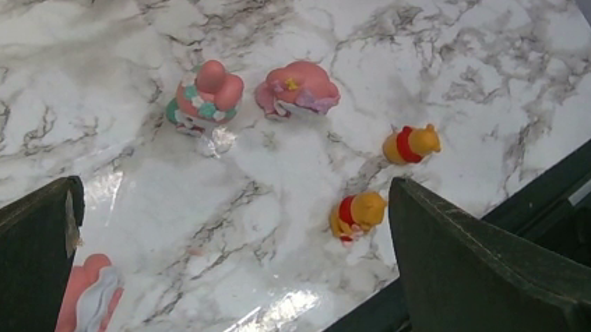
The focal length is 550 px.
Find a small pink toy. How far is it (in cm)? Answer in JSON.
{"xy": [298, 87], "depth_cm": 39.0}
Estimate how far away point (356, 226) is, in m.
0.40
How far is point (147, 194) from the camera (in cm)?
36.6
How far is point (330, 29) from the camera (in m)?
0.50
